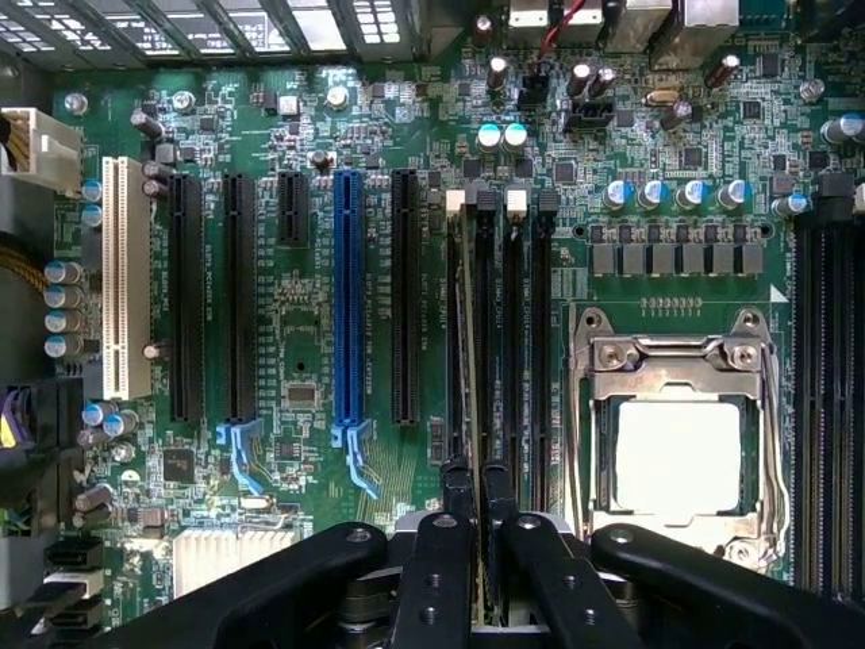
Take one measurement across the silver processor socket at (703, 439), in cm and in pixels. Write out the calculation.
True size ≈ 7.4 cm
Endpoints: (569, 439), (779, 439)
Size in the image = 779 - 569 = 210 px
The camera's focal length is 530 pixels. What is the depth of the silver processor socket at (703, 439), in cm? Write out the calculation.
Depth = focal length * true size / size in the image = 530 * 7.4 / 210 = 18.7 cm
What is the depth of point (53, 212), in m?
0.203
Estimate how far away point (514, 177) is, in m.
0.194
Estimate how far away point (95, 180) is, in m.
0.194
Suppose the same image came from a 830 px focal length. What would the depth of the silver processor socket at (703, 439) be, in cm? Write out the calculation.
Depth = focal length * true size / size in the image = 830 * 7.4 / 210 = 29.2 cm
